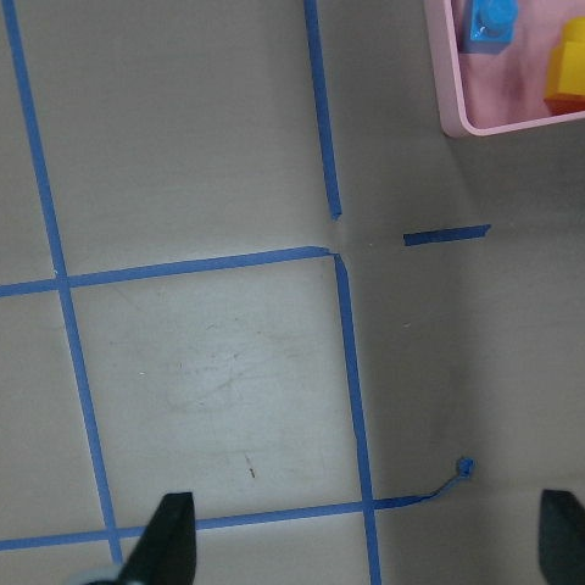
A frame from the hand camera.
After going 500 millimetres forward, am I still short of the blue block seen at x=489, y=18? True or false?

false

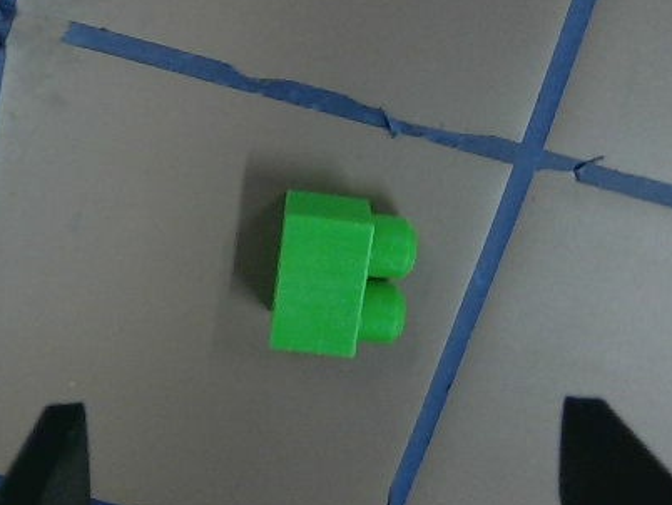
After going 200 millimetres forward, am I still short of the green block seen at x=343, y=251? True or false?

false

